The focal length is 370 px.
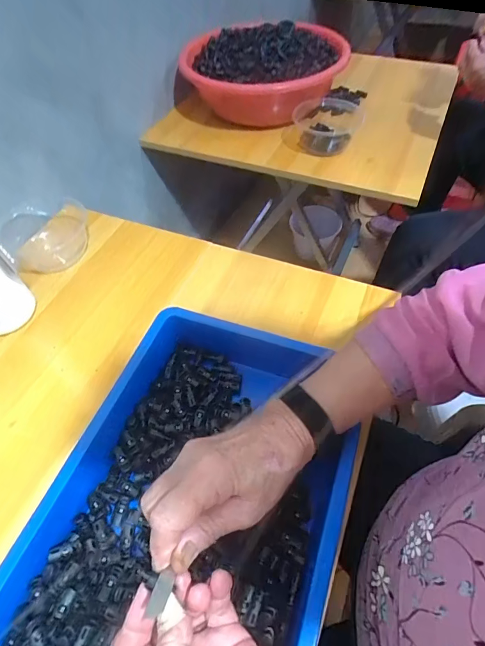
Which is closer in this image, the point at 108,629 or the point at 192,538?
the point at 192,538

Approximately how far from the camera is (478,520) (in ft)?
0.848

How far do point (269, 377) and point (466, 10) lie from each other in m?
1.344

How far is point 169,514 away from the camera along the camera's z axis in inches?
9.83

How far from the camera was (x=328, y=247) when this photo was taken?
49.26 inches

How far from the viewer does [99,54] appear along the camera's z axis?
653 millimetres

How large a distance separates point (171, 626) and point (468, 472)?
0.253 metres

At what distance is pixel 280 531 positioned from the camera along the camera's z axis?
0.349 m

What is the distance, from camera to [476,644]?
23.2 cm

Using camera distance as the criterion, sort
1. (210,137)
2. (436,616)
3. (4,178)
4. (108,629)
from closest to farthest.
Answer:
(436,616) → (108,629) → (4,178) → (210,137)

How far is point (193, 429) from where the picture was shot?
404 millimetres

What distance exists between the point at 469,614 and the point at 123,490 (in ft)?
0.995

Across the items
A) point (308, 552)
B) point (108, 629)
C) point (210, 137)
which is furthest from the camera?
point (210, 137)

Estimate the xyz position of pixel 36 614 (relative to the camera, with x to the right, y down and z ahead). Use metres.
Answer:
(-0.167, 0.236, 0.304)

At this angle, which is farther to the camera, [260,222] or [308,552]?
[260,222]

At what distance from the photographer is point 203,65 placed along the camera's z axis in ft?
2.771

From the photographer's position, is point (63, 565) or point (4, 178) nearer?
point (63, 565)

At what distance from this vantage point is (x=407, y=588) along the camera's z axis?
300mm

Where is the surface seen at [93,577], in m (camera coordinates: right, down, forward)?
(-0.129, 0.220, 0.324)

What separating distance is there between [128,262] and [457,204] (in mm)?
1160

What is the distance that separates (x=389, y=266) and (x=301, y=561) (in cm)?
60.9

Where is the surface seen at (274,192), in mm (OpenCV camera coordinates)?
(115, -461, 1328)

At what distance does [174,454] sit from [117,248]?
38.1cm
